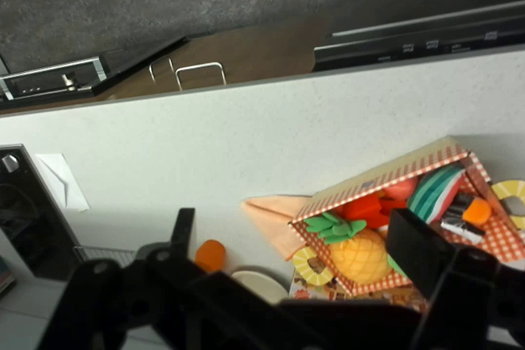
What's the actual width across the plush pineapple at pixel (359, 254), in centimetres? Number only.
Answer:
7.7
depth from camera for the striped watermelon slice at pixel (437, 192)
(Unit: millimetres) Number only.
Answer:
490
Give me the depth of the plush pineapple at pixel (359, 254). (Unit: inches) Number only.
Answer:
21.7
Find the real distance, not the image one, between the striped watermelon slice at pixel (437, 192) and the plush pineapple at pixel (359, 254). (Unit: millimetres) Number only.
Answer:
143
